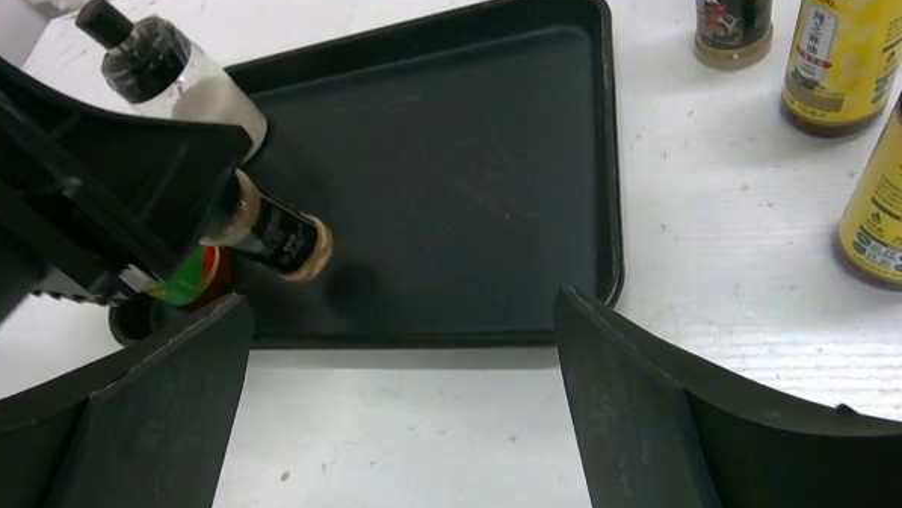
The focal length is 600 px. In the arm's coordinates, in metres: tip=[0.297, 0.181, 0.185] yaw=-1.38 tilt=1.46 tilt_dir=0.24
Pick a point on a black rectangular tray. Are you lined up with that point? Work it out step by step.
Black rectangular tray: pixel (451, 138)
Where the gripper would land if lowered straight down: (557, 445)
Gap right in the image ≈ -0.043 m
Gap up in the image ≈ 0.196 m
Image right, in the arm's axes = (cos(yaw), sin(yaw)) = (cos(-1.38), sin(-1.38)) = (0.190, -0.982)
Image up, in the arm's axes = (-sin(yaw), cos(yaw)) = (0.982, 0.190)
Move = gap right · image right + gap up · image up = -0.043 · (0.190, -0.982) + 0.196 · (0.982, 0.190) = (0.184, 0.079) m
New position = tip + move = (0.297, 0.181) + (0.184, 0.079) = (0.481, 0.260) m
Distance to move = √(0.184² + 0.079²) = 0.200 m
Lined up (within 0.02 m)? 0.200 ≥ 0.02, so no
